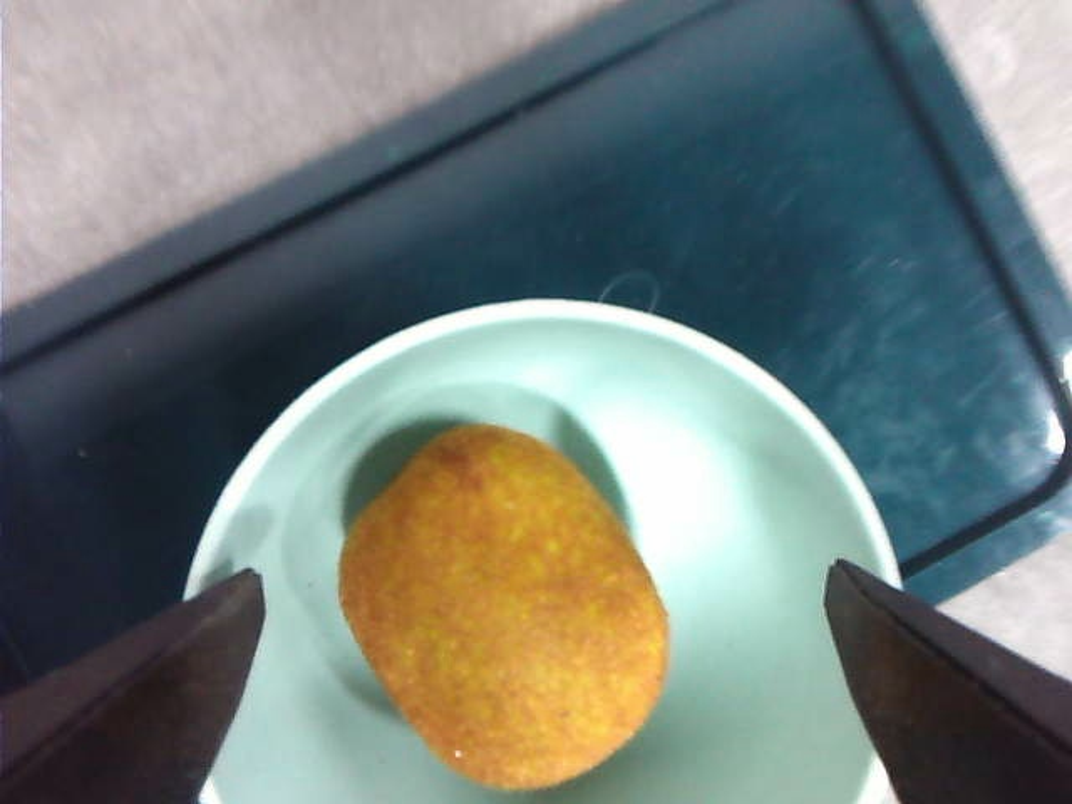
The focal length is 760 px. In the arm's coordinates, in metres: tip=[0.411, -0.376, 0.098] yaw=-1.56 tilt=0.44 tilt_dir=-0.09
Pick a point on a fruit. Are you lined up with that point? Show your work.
Fruit: at (501, 607)
Going straight down, the gripper lands at: (548, 567)
Offset right in the picture ≈ -0.009 m
Offset up in the picture ≈ -0.007 m
Picture right, in the arm's axes = (cos(yaw), sin(yaw)) = (cos(-1.56), sin(-1.56)) = (0.011, -1.000)
Picture up, in the arm's axes = (-sin(yaw), cos(yaw)) = (1.000, 0.011)
Move = offset right · picture right + offset up · picture up = -0.009 · (0.011, -1.000) + (-0.007) · (1.000, 0.011) = (-0.007, 0.009) m
Target = tip + move = (0.411, -0.376) + (-0.007, 0.009) = (0.404, -0.367) m
Length of the move = √((-0.007)² + 0.009²) = 0.011 m
Lined up (within 0.02 m)? 0.011 < 0.02, so yes
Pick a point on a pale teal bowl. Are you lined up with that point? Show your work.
Pale teal bowl: at (754, 505)
Going straight down, the gripper lands at: (548, 567)
Offset right in the picture ≈ 0.045 m
Offset up in the picture ≈ 0.012 m
Picture right, in the arm's axes = (cos(yaw), sin(yaw)) = (cos(-1.56), sin(-1.56)) = (0.011, -1.000)
Picture up, in the arm's axes = (-sin(yaw), cos(yaw)) = (1.000, 0.011)
Move = offset right · picture right + offset up · picture up = 0.045 · (0.011, -1.000) + 0.012 · (1.000, 0.011) = (0.012, -0.045) m
Target = tip + move = (0.411, -0.376) + (0.012, -0.045) = (0.423, -0.421) m
Length of the move = √(0.012² + (-0.045)²) = 0.047 m
Lined up (within 0.02 m)? 0.047 ≥ 0.02, so no
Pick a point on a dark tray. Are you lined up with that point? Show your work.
Dark tray: at (501, 216)
Going straight down, the gripper lands at: (548, 567)
Offset right in the picture ≈ -0.010 m
Offset up in the picture ≈ 0.082 m
Picture right, in the arm's axes = (cos(yaw), sin(yaw)) = (cos(-1.56), sin(-1.56)) = (0.011, -1.000)
Picture up, in the arm's axes = (-sin(yaw), cos(yaw)) = (1.000, 0.011)
Move = offset right · picture right + offset up · picture up = -0.010 · (0.011, -1.000) + 0.082 · (1.000, 0.011) = (0.082, 0.011) m
Target = tip + move = (0.411, -0.376) + (0.082, 0.011) = (0.493, -0.365) m
Length of the move = √(0.082² + 0.011²) = 0.083 m
Lined up (within 0.02 m)? 0.083 ≥ 0.02, so no
